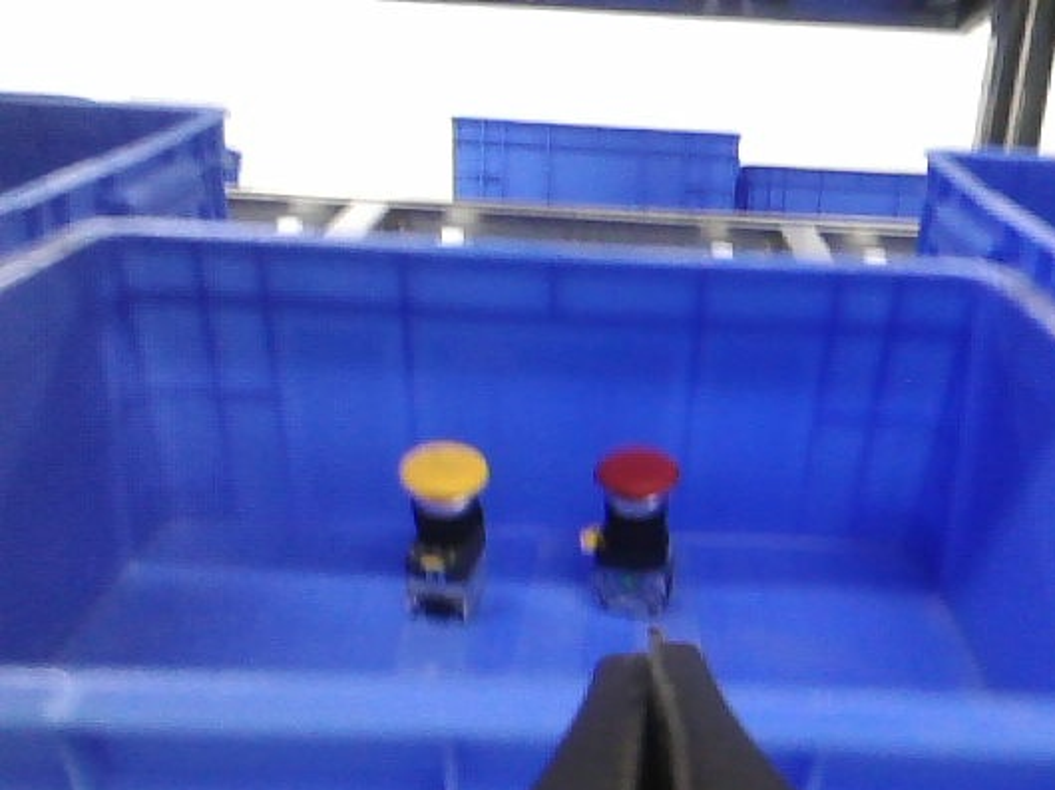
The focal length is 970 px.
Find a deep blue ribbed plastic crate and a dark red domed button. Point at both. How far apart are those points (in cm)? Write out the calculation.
Deep blue ribbed plastic crate: at (550, 164), depth: about 121.5 cm
Dark red domed button: at (630, 472), depth: about 42.2 cm
Difference across the image: about 38.7 cm
Depth difference = 121.5 - 42.2 = 79.3 cm
Total distance = sqrt(difference across the image^2 + depth difference^2) = sqrt(38.7^2 + 79.3^2) = 88.2 cm
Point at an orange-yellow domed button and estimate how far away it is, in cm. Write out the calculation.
Position in the image: (440, 472)
Edge pixels: (400, 480), (486, 463)
Size in pixels = sqrt((486 - 400)^2 + (480 - 463)^2) = 88 px
Physical size: about 3.6 cm
Distance from the camera = focal length * physical size / size in pixels = 970 * 3.6 / 88 = 39.7 cm
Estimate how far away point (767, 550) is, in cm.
49.7
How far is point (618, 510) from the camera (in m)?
0.420
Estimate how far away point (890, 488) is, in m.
0.487
